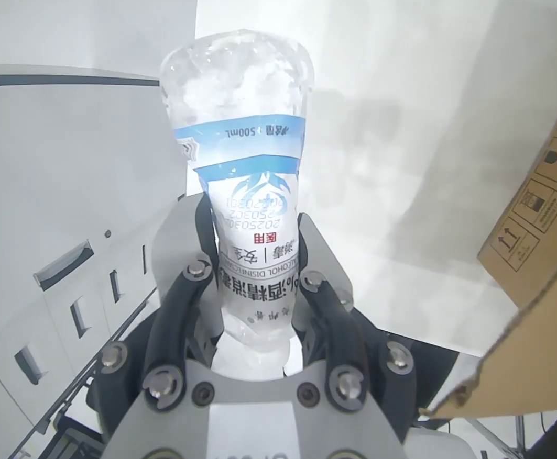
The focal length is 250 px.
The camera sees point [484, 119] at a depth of 21.5 cm.
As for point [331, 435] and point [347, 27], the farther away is point [347, 27].
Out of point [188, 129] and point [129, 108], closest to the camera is point [188, 129].
